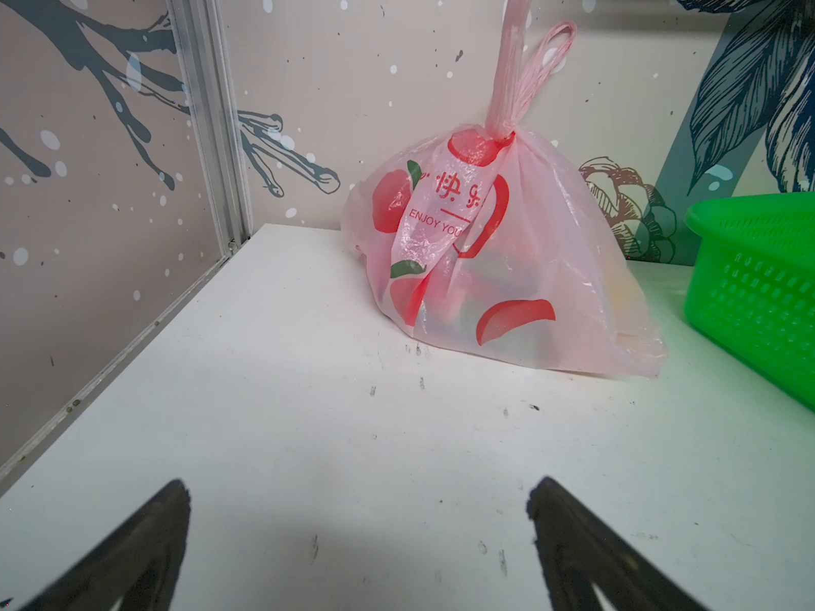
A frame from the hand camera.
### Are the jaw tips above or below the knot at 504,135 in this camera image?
below

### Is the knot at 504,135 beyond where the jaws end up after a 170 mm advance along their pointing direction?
yes

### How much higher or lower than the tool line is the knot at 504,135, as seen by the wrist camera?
74 mm up

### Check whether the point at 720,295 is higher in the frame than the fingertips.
yes

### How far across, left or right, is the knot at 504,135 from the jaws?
112 mm to the right

